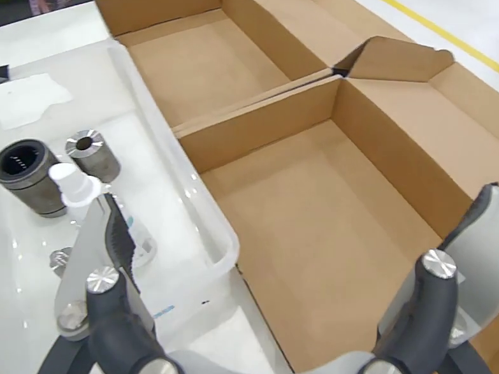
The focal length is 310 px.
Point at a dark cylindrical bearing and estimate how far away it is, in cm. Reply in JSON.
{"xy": [32, 185], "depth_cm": 27.3}
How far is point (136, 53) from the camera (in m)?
0.47
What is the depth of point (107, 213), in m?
0.10
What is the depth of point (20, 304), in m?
0.27
